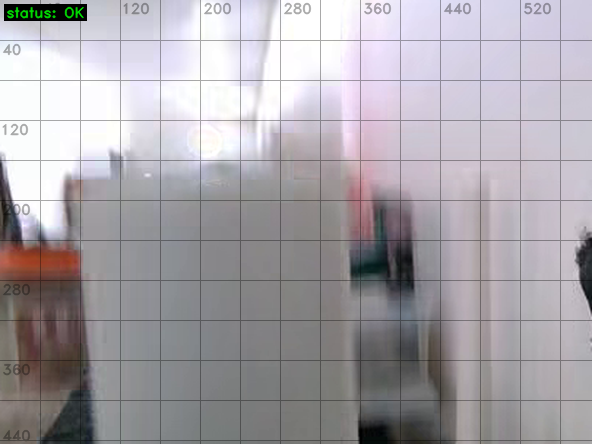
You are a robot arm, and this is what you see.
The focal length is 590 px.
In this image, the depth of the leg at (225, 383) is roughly 2.4 in.
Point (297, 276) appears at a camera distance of 2.3 in.
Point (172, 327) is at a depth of 2.4 in.
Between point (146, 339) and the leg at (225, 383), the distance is 0.4 in.
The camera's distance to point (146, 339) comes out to 2.4 in.
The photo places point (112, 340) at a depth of 2.4 in.
